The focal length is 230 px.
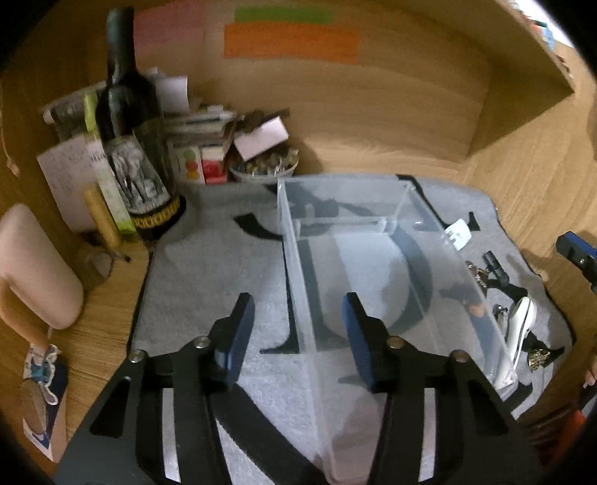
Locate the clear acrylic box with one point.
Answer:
(372,261)

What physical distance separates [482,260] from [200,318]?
0.394 meters

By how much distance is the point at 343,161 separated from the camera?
411mm

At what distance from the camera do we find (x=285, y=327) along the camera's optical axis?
0.656 feet

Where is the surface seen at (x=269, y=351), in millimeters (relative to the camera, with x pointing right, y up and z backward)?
(-26, -95, -182)

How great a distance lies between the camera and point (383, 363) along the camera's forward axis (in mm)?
67

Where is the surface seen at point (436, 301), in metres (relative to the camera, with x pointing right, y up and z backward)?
(0.149, -0.064, -0.210)

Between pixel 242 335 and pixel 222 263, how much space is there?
0.166m

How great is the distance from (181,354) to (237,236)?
21.1cm

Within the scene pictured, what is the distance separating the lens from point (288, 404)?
0.150 m

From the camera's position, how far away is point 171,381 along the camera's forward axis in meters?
0.061

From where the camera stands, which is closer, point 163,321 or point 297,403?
point 297,403

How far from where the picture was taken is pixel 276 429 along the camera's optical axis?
135mm

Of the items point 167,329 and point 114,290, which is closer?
point 167,329

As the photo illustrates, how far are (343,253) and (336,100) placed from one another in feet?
0.841

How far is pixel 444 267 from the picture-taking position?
0.650 ft

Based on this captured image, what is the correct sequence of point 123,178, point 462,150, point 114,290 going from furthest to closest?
1. point 462,150
2. point 114,290
3. point 123,178

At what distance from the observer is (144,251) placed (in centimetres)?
25.1

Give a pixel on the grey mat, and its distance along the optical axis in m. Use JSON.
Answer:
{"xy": [209, 277], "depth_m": 0.229}
